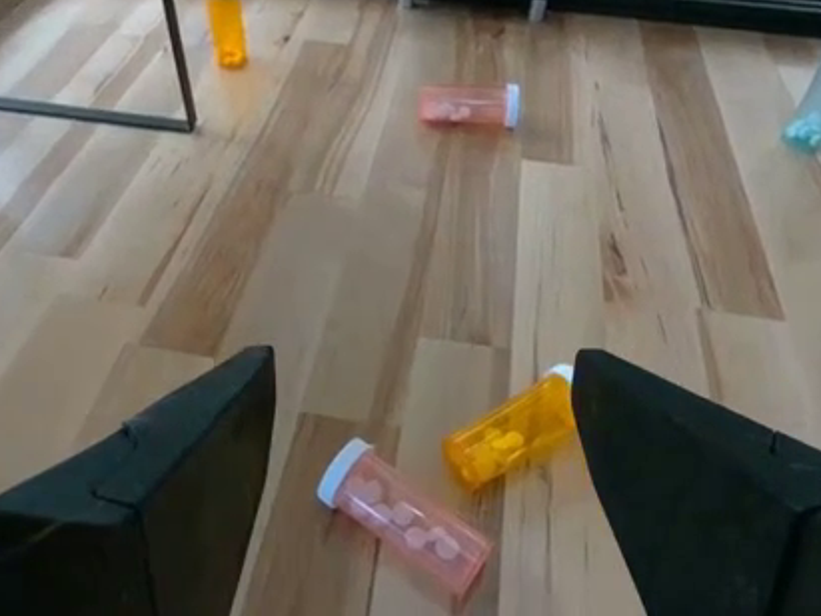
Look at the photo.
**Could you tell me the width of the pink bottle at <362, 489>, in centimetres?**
2.2

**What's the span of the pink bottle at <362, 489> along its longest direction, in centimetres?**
6.3

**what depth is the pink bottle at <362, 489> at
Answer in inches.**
9.4

